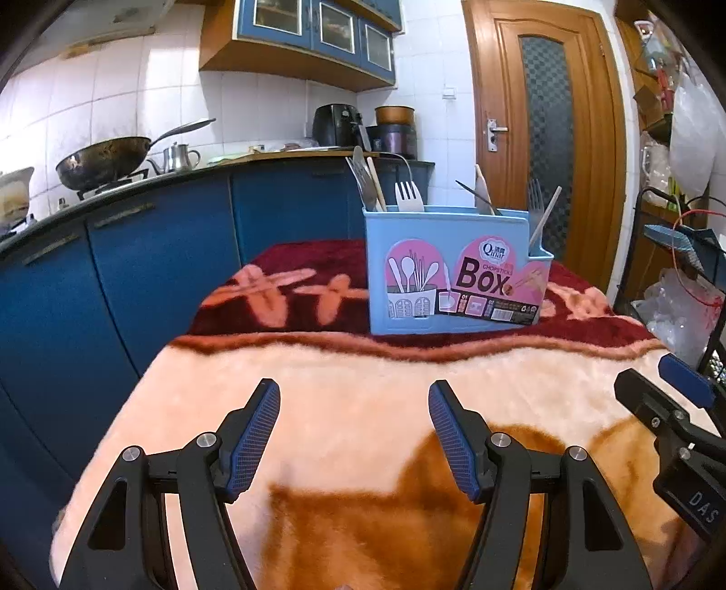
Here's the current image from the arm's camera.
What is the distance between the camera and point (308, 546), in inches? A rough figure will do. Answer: 4 in
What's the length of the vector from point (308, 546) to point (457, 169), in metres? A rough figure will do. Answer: 1.68 m
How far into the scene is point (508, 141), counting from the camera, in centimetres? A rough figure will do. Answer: 107 cm
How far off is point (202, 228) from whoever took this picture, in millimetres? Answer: 586 mm
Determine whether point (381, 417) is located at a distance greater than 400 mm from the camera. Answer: no
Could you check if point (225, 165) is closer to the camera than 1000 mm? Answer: yes
